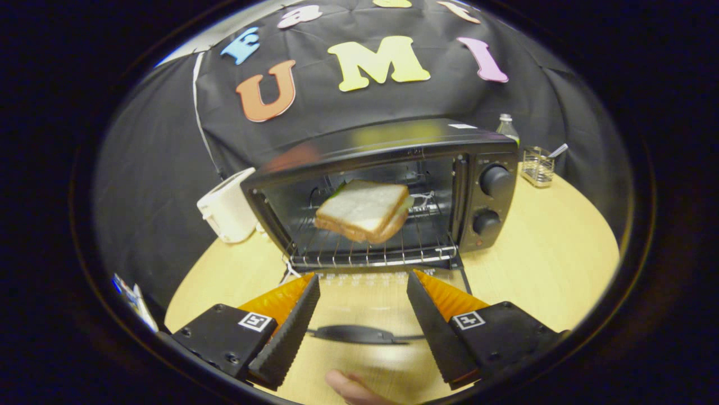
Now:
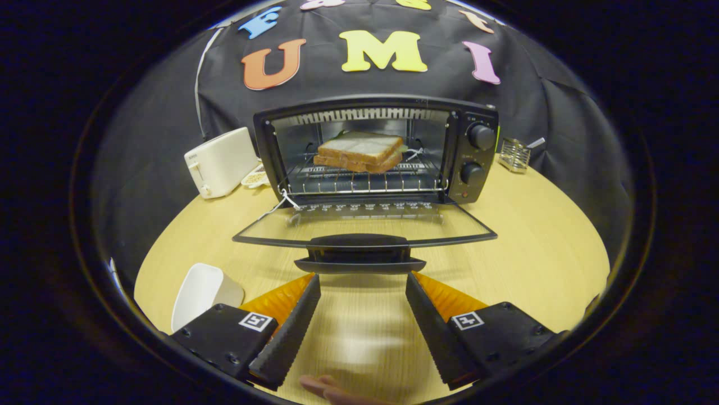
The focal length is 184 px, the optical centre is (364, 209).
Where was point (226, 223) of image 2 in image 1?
[247, 268]
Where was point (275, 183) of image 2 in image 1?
[281, 247]
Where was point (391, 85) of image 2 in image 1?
[396, 100]
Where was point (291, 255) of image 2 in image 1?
hidden
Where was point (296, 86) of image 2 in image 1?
[298, 114]
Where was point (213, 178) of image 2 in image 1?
[229, 223]
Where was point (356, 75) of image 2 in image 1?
[357, 94]
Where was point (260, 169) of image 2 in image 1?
hidden
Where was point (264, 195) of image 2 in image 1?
hidden
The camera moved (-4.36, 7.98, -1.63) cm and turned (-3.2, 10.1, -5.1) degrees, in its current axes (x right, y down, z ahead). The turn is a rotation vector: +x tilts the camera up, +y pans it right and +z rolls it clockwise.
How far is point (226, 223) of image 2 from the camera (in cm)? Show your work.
Match in image 1: (247, 268)
Lens distortion: too large to triangulate
Estimated depth ≈ 28.6 cm
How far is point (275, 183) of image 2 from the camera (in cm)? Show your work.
Match in image 1: (281, 247)
Lens distortion: too large to triangulate
Estimated depth ≈ 25.0 cm
